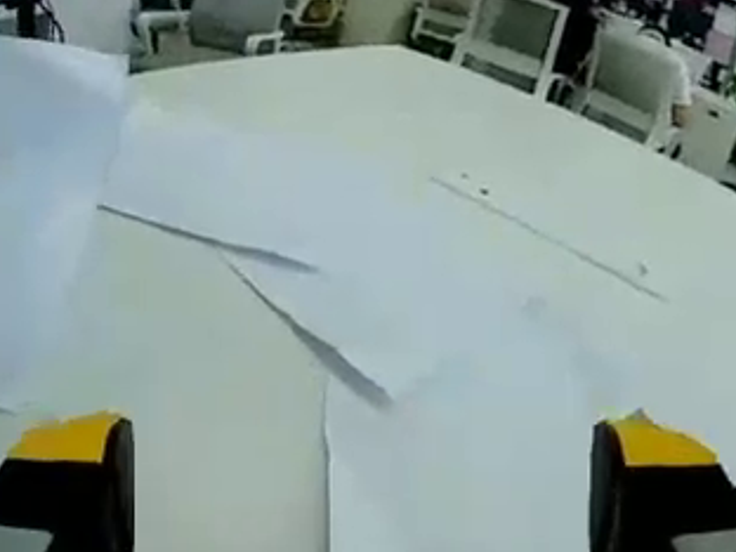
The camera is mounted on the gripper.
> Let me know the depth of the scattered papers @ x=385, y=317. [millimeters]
342
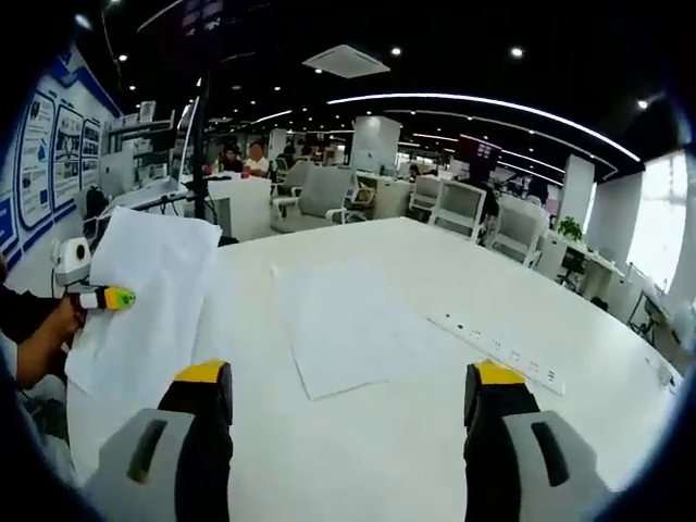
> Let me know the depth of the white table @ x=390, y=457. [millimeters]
152
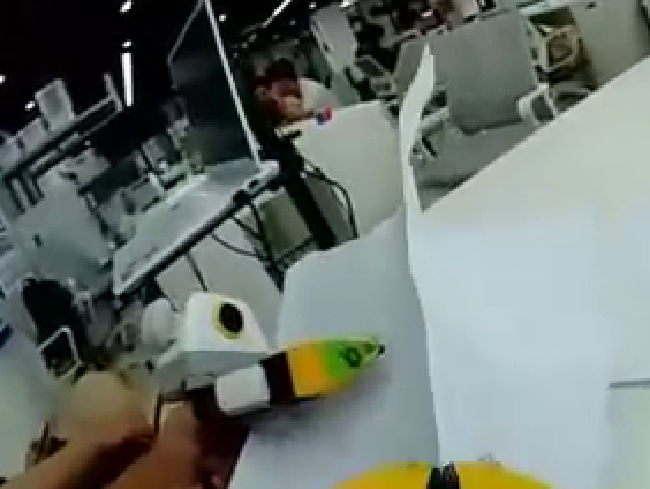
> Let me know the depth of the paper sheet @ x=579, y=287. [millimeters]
329
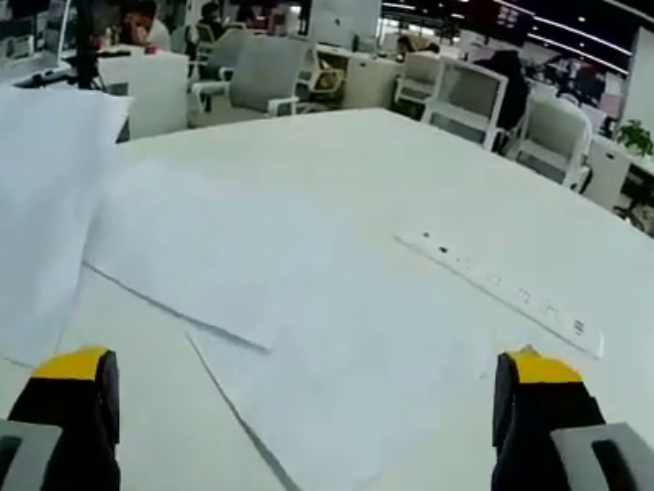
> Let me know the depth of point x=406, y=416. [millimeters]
217
